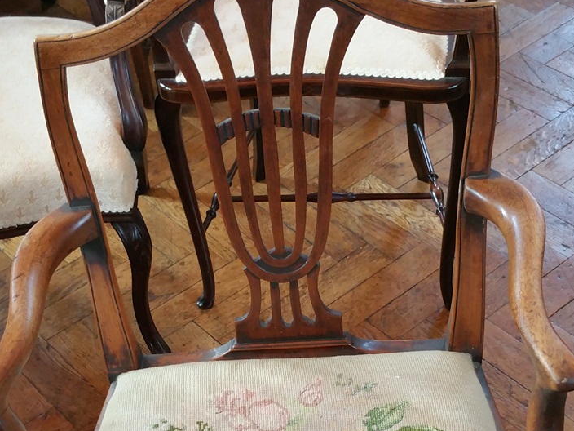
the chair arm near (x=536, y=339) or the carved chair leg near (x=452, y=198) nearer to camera The chair arm is closer.
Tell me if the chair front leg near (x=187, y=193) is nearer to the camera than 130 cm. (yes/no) No
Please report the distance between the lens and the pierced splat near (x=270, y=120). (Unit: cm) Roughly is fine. The pierced splat near (x=270, y=120) sits about 164 cm away.
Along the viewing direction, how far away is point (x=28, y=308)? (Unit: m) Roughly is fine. Looks like 1.55 m.
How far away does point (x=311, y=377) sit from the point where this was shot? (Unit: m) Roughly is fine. I'd say 1.69 m.
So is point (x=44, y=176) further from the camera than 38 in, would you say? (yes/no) Yes
